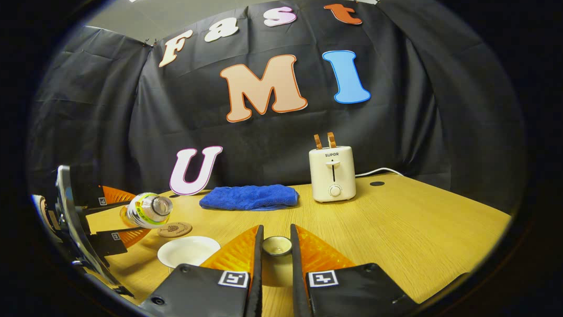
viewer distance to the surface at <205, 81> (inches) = 32.5
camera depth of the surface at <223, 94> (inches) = 32.0
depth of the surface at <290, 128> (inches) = 30.7
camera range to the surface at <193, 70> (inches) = 32.9
